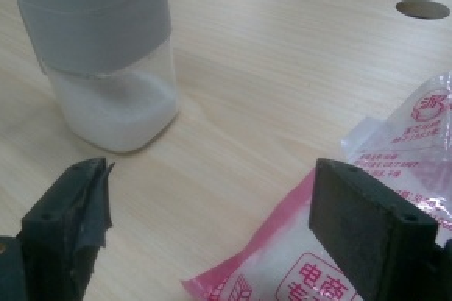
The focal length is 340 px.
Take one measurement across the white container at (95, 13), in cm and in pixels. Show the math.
Actual size ≈ 8.0 cm
Edges: (41, 62), (171, 50)
Apparent size = √((171 - 41)² + (62 - 50)²) = 131 px
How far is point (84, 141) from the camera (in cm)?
25.0
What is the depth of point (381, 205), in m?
0.071
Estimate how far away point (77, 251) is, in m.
0.072
